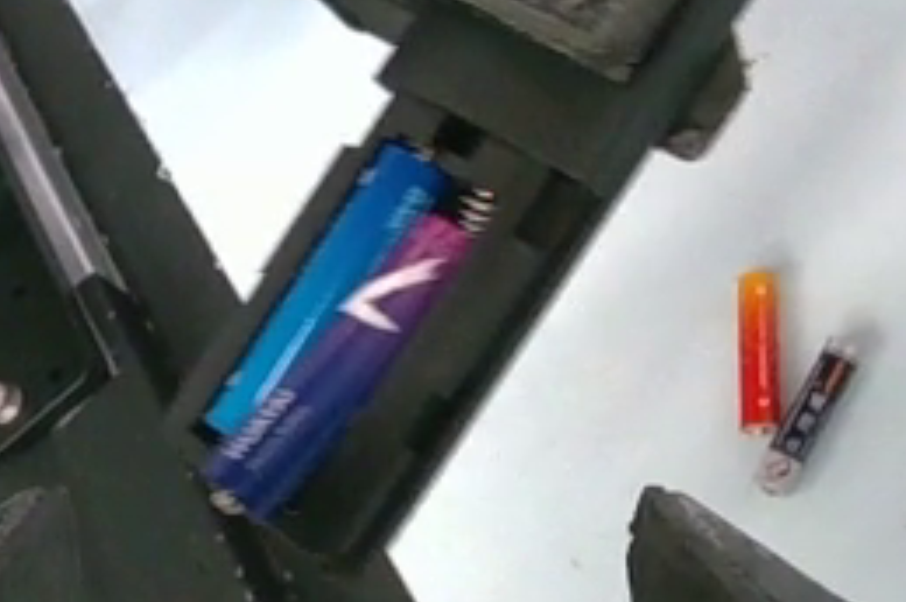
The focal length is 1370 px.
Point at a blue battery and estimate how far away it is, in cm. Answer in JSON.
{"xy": [404, 183], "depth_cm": 16.8}
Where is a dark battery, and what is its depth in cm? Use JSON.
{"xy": [823, 390], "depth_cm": 34.4}
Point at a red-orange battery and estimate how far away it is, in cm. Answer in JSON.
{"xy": [753, 288], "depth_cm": 36.2}
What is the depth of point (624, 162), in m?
0.16
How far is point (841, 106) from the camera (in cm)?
37.7
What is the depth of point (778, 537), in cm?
34.6
